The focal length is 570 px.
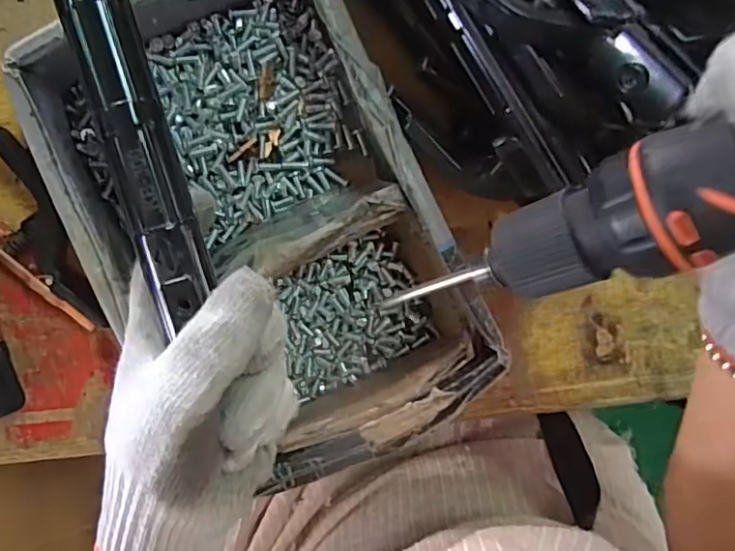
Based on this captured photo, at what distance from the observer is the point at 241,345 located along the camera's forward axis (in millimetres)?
222

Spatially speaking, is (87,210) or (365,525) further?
(365,525)

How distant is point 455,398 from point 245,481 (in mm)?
114

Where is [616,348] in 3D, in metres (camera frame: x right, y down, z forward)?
(0.156, 0.047, 0.390)

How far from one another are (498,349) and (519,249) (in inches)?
4.62

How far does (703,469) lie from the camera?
270mm

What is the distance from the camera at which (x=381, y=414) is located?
30.6cm

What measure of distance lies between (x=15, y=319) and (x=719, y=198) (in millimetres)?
335

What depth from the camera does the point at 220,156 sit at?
0.32 metres

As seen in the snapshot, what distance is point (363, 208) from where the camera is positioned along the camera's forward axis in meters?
0.30

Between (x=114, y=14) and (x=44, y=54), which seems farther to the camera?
(x=44, y=54)

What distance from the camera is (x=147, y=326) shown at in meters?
0.25

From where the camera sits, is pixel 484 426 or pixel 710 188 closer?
pixel 710 188

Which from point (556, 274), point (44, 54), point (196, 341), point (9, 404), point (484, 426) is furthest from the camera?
point (484, 426)

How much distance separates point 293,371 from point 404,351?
69 mm

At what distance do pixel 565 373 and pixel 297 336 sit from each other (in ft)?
0.58

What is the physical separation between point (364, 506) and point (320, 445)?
115 mm

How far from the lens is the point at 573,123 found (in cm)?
27.8

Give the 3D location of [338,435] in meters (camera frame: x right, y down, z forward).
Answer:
(-0.017, 0.084, 0.301)

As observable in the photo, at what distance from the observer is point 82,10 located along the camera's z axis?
0.22 m

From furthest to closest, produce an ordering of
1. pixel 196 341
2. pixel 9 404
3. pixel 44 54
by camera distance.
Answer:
pixel 9 404, pixel 44 54, pixel 196 341

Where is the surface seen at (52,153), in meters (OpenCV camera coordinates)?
(-0.152, -0.059, 0.255)

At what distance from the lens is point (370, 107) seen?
29.4 centimetres
